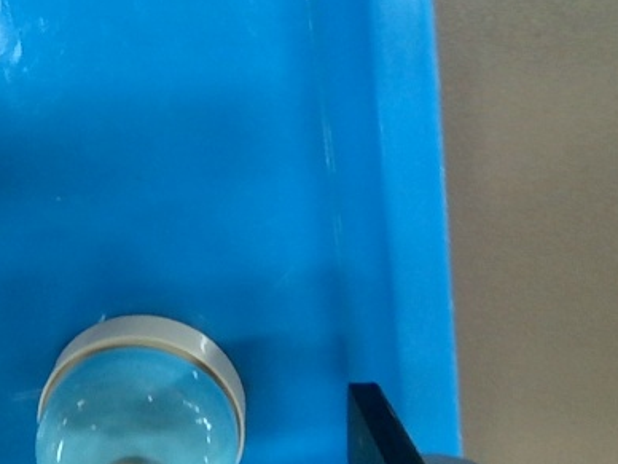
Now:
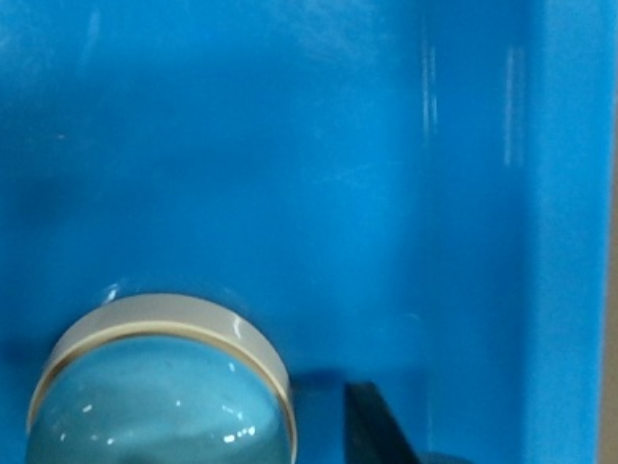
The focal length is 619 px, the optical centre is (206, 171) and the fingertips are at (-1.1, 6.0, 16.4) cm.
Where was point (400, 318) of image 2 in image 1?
[321, 333]
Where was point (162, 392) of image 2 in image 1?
[137, 389]
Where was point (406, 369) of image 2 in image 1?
[332, 376]
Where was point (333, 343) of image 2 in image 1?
[275, 358]
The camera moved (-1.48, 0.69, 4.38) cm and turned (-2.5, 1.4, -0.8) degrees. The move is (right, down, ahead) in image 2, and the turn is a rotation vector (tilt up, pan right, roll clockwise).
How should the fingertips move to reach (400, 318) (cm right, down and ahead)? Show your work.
In image 1: (321, 333)
Lens distortion: small
Corrected for the turn = (321, 333) rotated by (2.5, -1.4, 0.8) degrees = (302, 305)
Disparity in x = 302 − 400 = -98 px
Pixels from centre = 302 − 206 = 96 px
Depth = (focal length × move right − pixels from centre × move ahead) / disparity = (619 × (-1.48) − 96 × 4.38) / (-98) = (-916.12 − 420.48) / (-98) = -1336.6 / (-98) = 13.6 cm
Right of the camera = (x − centre x) × depth / focal length = (400 − 206) × 13.6 / 619 = 4.3 cm
Down from the camera = (y − centre y) × depth / focal length = (318 − 171) × 13.6 / 619 = 3.2 cm
From the fingertips = (right, down, depth) − fingertips = (4.3, 3.2, 13.6) − (-1.1, 6.0, 16.4) = (5.4, -2.8, -2.8) cm
If I closed now, would that point be between the fingertips? no
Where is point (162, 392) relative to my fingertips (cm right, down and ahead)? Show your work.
In image 1: (137, 389)
Lens distortion: small
Corrected for the turn = (137, 389) rotated by (2.5, -1.4, 0.8) degrees = (120, 359)
Disparity in x = 120 − 162 = -42 px
Pixels from centre = 120 − 206 = -86 px
Depth = (focal length × move right − pixels from centre × move ahead) / disparity = (619 × (-1.48) − (-86) × 4.38) / (-42) = (-916.12 − (-376.68)) / (-42) = -539.44 / (-42) = 12.8 cm
Right of the camera = (x − centre x) × depth / focal length = (162 − 206) × 12.8 / 619 = -0.9 cm
Down from the camera = (y − centre y) × depth / focal length = (392 − 171) × 12.8 / 619 = 4.6 cm
From the fingertips = (right, down, depth) − fingertips = (-0.9, 4.6, 12.8) − (-1.1, 6.0, 16.4) = (0.2, -1.4, -3.6) cm
If I closed now, would that point be between the fingertips? maybe
